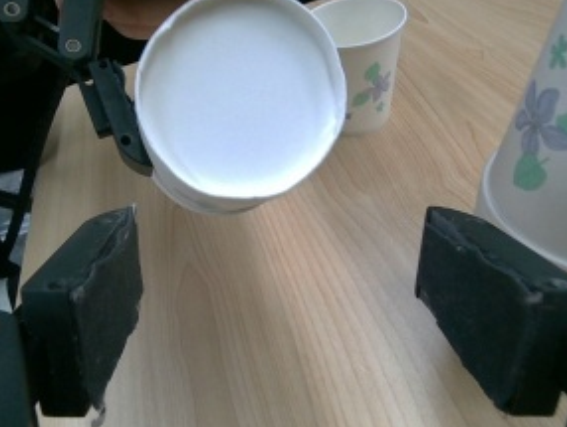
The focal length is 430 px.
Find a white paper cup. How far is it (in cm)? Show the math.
Location: (240, 82)
Opposite edges: (139, 123), (342, 70)
Apparent span = sqrt((342 - 139)^2 + (123 - 70)^2) = 210 px
Physical span ≈ 5.6 cm
Distance = focal length * physical span / apparent span = 430 * 5.6 / 210 = 11.5 cm
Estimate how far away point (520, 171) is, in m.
0.133
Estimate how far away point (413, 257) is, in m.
0.253
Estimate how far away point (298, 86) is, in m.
0.120
